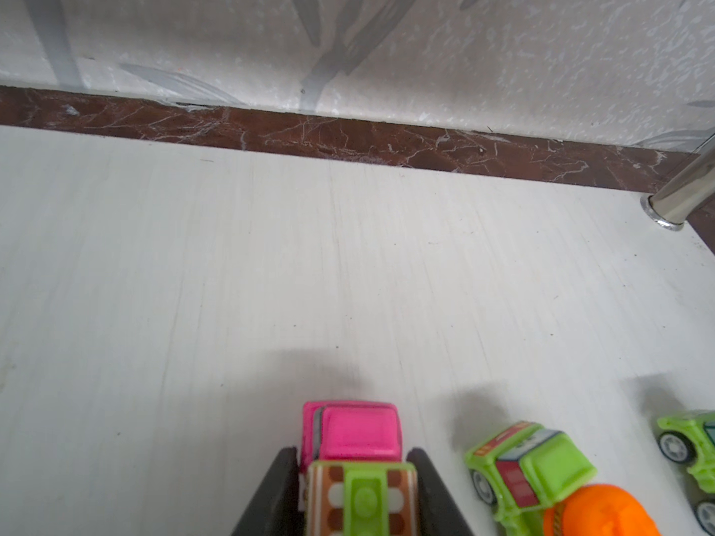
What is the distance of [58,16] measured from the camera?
0.26 meters

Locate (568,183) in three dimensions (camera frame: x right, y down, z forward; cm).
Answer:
(22.2, -8.3, 35.6)

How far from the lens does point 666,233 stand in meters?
0.23

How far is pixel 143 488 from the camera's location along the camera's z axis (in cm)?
9.4

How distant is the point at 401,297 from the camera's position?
150mm

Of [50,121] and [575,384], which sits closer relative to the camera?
[575,384]

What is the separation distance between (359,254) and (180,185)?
88mm

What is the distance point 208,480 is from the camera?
0.10 metres

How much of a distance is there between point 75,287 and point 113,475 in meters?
0.06

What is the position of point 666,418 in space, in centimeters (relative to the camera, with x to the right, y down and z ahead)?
(12.7, 5.8, 13.6)

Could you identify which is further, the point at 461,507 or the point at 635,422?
the point at 635,422

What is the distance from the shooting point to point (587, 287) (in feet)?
0.59

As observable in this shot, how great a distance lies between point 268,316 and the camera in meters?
0.13

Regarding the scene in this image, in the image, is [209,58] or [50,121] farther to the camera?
[209,58]

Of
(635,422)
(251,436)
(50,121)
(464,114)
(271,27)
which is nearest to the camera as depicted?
(251,436)

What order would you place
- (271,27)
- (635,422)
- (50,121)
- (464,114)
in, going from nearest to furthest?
(635,422) < (50,121) < (271,27) < (464,114)

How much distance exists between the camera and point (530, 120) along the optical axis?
1.368 feet

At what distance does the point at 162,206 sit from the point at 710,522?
0.802ft

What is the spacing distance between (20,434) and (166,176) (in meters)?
0.10

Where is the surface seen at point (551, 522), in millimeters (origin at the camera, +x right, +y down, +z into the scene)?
(53, 65, 89)

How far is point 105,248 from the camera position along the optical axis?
13.1 centimetres

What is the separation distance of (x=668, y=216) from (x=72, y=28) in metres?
0.46

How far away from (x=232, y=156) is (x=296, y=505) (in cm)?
15.0
